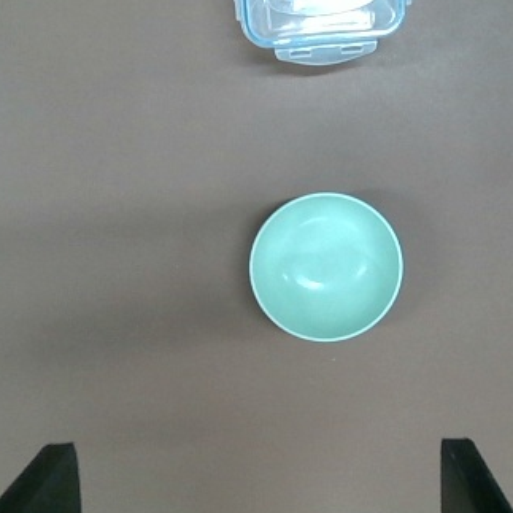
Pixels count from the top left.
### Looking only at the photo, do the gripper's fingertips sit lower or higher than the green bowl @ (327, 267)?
lower

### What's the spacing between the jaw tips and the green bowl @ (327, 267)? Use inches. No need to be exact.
17

